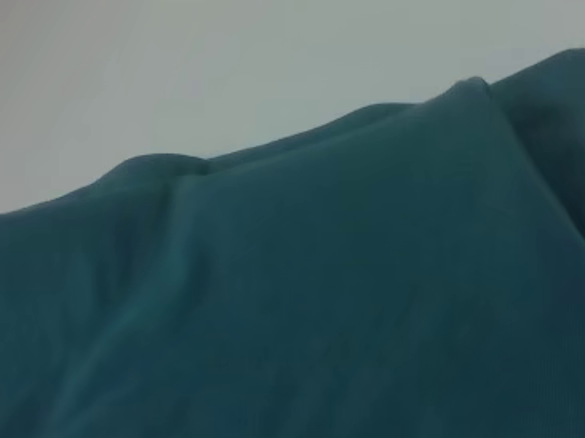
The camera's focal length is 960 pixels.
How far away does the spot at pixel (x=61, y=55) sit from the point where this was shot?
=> As far as I can tell, the spot at pixel (x=61, y=55) is 52 centimetres from the camera.
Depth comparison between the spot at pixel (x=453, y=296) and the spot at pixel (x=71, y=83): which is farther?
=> Measured from the camera, the farther of the spot at pixel (x=453, y=296) and the spot at pixel (x=71, y=83) is the spot at pixel (x=71, y=83).
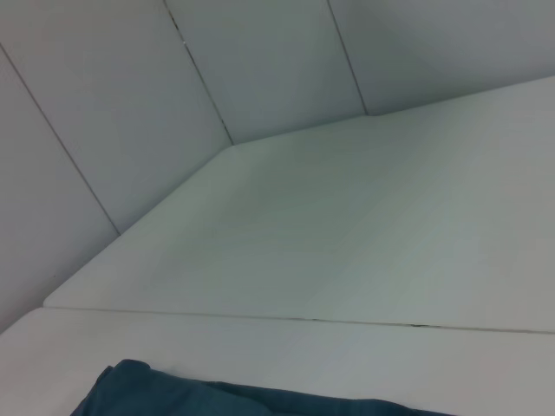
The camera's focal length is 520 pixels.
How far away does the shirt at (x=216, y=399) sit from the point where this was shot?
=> As far as I can tell, the shirt at (x=216, y=399) is 50 centimetres from the camera.
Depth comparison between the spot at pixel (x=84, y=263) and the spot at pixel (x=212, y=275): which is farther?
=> Measured from the camera, the farther of the spot at pixel (x=84, y=263) and the spot at pixel (x=212, y=275) is the spot at pixel (x=84, y=263).
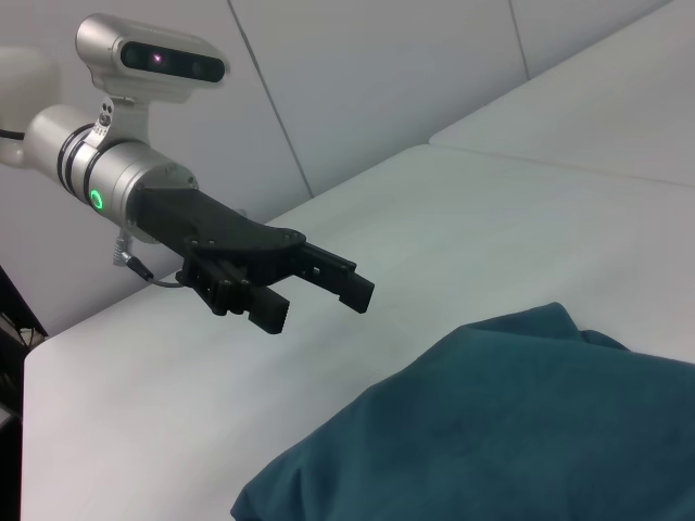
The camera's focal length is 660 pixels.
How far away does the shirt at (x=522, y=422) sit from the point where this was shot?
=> As far as I can tell, the shirt at (x=522, y=422) is 39 centimetres from the camera.
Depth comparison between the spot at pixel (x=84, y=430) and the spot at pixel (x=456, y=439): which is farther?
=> Measured from the camera, the farther of the spot at pixel (x=84, y=430) and the spot at pixel (x=456, y=439) is the spot at pixel (x=84, y=430).
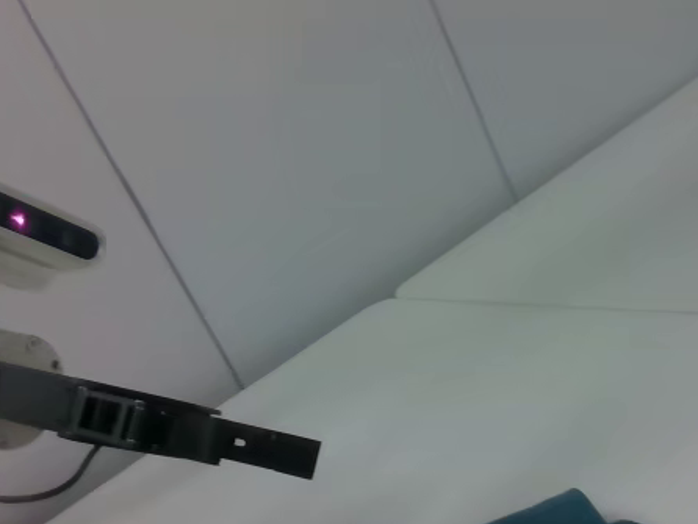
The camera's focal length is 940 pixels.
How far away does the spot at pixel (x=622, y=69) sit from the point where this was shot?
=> As far as I can tell, the spot at pixel (x=622, y=69) is 117 centimetres from the camera.
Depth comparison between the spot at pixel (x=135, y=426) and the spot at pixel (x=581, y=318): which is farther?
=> Measured from the camera, the farther of the spot at pixel (x=135, y=426) and the spot at pixel (x=581, y=318) is the spot at pixel (x=581, y=318).
